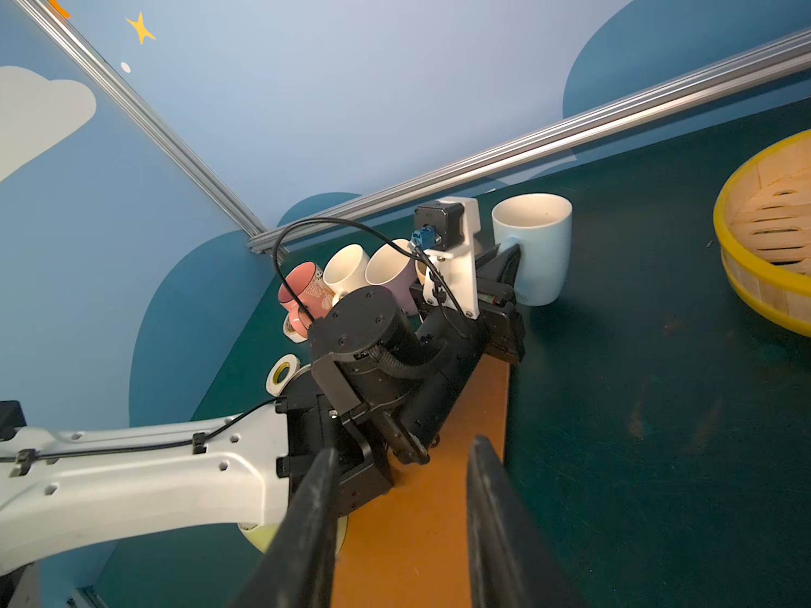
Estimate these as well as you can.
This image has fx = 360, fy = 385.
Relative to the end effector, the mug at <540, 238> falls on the right.
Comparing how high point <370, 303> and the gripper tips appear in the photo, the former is higher.
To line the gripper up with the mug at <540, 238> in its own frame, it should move 16.1 cm to the right and 5.8 cm down.
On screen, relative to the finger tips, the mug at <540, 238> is higher.
